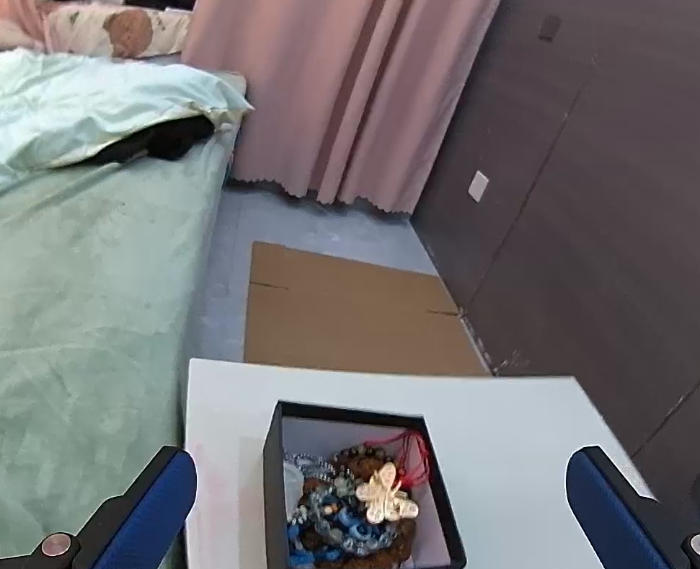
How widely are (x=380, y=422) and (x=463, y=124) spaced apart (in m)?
1.563

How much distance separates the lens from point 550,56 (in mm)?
1142

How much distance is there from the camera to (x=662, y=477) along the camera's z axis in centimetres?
60.7

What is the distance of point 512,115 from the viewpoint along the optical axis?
4.270 ft

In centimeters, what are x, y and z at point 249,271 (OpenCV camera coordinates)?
(-29.3, -4.0, 127.9)

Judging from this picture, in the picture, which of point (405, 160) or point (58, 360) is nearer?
point (58, 360)

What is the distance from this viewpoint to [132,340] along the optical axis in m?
0.345

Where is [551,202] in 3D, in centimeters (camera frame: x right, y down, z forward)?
(52.9, -22.6, 108.1)

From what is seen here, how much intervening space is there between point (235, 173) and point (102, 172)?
43.94 inches

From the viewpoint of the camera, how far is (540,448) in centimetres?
37.9

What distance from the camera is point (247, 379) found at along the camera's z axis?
351 millimetres

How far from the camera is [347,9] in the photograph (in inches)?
52.35

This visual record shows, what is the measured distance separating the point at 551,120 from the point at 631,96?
300mm

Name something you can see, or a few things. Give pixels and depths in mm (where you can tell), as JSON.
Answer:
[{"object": "red cord", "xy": [417, 453]}, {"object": "pale butterfly pendant", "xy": [388, 495], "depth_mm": 249}]

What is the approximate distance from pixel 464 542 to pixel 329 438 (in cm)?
12.8

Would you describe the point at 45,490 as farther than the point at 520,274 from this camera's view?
No

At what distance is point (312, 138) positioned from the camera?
1575mm

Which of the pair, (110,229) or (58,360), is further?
(110,229)
